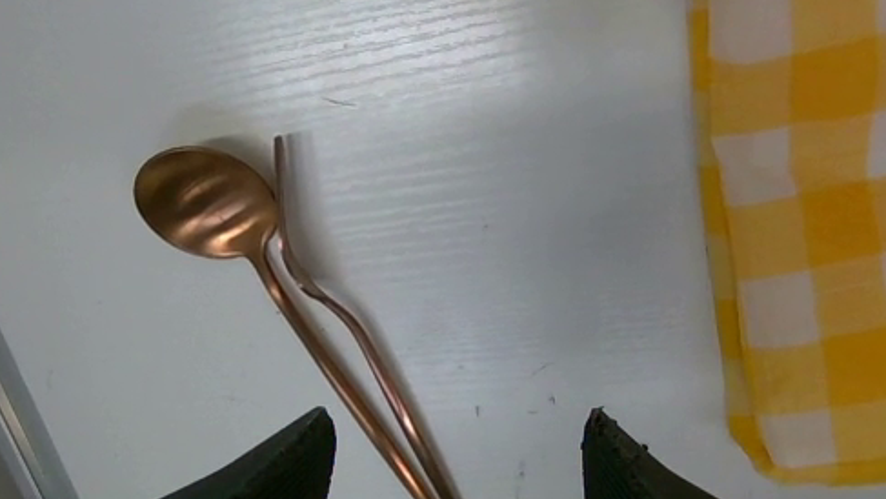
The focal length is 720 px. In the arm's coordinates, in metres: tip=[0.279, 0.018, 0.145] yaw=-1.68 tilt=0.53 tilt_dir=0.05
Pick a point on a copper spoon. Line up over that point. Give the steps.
Copper spoon: at (201, 197)
Where the gripper would land: (501, 257)
Error right in the picture ≈ -0.107 m
Error up in the picture ≈ 0.024 m
Picture right, in the arm's axes = (cos(yaw), sin(yaw)) = (cos(-1.68), sin(-1.68)) = (-0.109, -0.994)
Picture up, in the arm's axes = (-sin(yaw), cos(yaw)) = (0.994, -0.109)
Move = error right * picture right + error up * picture up = -0.107 * (-0.109, -0.994) + 0.024 * (0.994, -0.109) = (0.036, 0.104) m
Target = tip + move = (0.279, 0.018) + (0.036, 0.104) = (0.315, 0.122) m
Distance to move = sqrt(0.036^2 + 0.104^2) = 0.110 m
Lined up before moving (within 0.02 m)? 0.110 >= 0.02, so no
